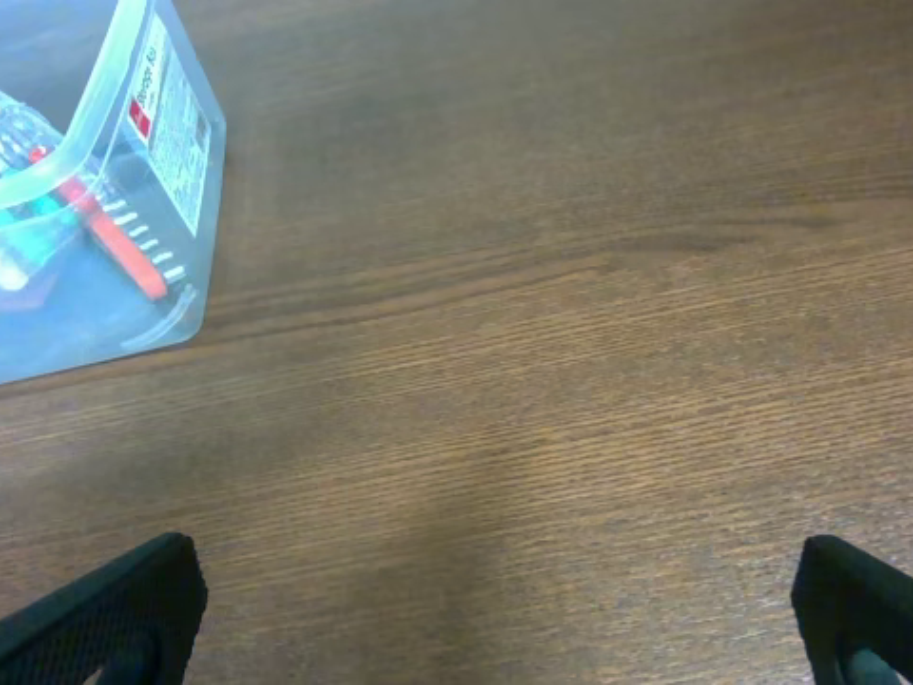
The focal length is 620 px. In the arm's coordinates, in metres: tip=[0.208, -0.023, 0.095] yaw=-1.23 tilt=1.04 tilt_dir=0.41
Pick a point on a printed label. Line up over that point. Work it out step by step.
Printed label: pixel (174, 105)
Where the gripper would land: (536, 665)
Error right in the picture: about -0.152 m
Error up in the picture: about 0.214 m
Picture right, in the arm's axes = (cos(yaw), sin(yaw)) = (cos(-1.23), sin(-1.23)) = (0.334, -0.942)
Picture up, in the arm's axes = (-sin(yaw), cos(yaw)) = (0.942, 0.334)
Move = error right * picture right + error up * picture up = -0.152 * (0.334, -0.942) + 0.214 * (0.942, 0.334) = (0.151, 0.215) m
New position = tip + move = (0.208, -0.023) + (0.151, 0.215) = (0.359, 0.192) m
Length of the move = sqrt(0.151^2 + 0.215^2) = 0.263 m
Lined up to begin with (within 0.02 m)? 0.263 >= 0.02, so no
